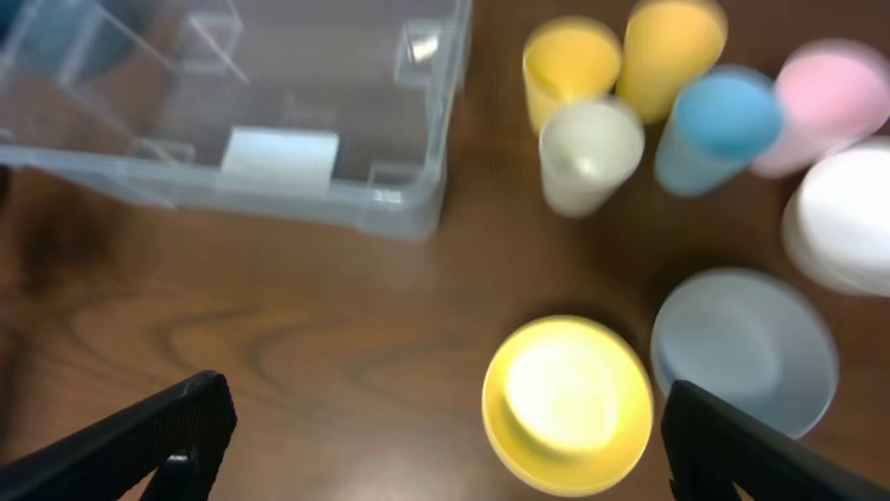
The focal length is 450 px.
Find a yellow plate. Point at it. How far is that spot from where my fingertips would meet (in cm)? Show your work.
Where the fingertips would meet: at (440, 414), depth ≈ 9.5 cm
Yellow plate: at (569, 404), depth ≈ 35.9 cm
Ahead = object depth − fingertip depth = 35.9 − 9.5 = 26.4 cm
Right of the fingertips ≈ 10.3 cm
Down from the fingertips ≈ 8.9 cm
Distance = √(ahead² + right² + down²) = √(26.4² + 10.3² + 8.9²) = 29.7 cm
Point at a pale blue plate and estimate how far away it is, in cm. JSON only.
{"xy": [744, 350], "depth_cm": 35.5}
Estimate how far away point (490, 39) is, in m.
0.473
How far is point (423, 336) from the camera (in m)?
0.392
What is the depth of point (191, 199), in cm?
42.6
